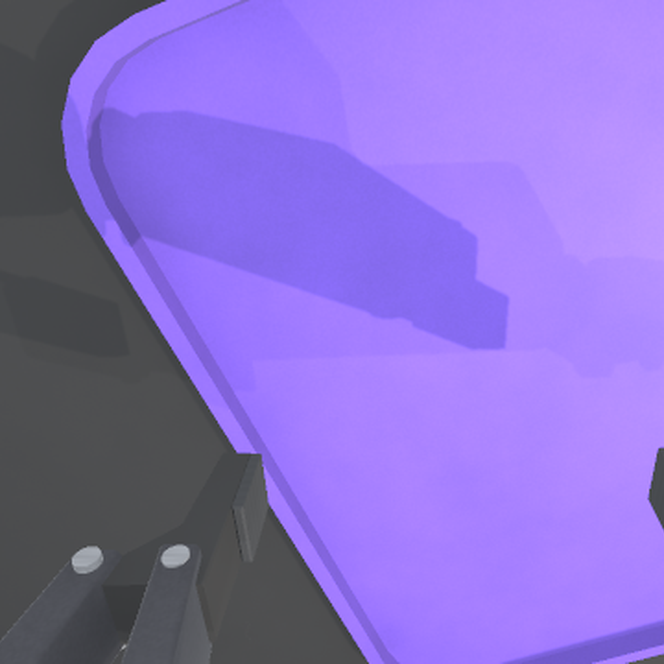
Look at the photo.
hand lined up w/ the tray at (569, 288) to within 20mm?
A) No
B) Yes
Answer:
A
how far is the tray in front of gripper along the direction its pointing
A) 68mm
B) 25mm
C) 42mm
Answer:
C
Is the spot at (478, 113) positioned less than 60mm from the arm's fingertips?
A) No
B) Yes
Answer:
A
